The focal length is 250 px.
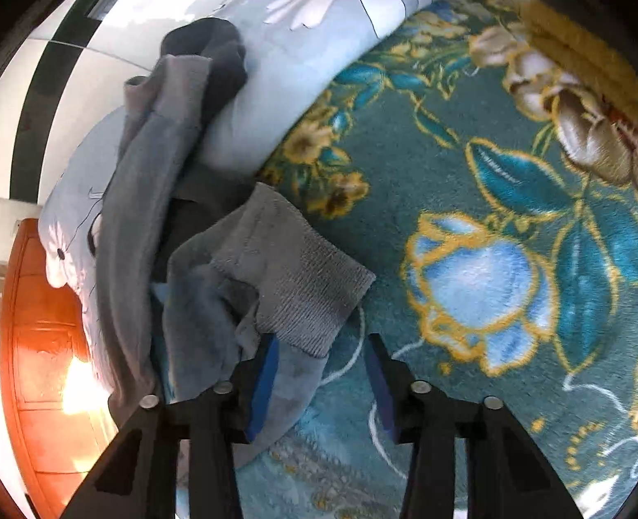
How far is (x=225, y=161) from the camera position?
0.186 meters

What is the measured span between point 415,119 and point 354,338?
138mm

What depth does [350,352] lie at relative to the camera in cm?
13.6

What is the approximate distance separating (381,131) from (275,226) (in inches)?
3.57

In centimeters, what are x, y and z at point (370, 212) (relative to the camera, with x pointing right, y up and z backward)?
(3.0, 2.7, -14.2)

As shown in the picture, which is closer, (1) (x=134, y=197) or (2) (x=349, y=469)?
(2) (x=349, y=469)

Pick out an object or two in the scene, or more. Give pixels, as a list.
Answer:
- dark garment (222, 63)

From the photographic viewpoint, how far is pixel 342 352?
0.456ft

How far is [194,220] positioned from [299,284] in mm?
105

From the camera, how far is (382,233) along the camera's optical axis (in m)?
0.137

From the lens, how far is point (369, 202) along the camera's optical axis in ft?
0.471

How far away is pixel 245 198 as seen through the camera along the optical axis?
0.567 ft

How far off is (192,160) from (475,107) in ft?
0.684

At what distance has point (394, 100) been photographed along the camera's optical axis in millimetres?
140

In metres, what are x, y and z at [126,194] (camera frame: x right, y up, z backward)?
(-0.170, 0.060, -0.169)

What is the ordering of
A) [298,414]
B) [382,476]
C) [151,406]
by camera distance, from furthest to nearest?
1. [298,414]
2. [382,476]
3. [151,406]

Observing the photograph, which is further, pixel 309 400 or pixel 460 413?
pixel 309 400

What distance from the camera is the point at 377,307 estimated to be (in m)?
0.132
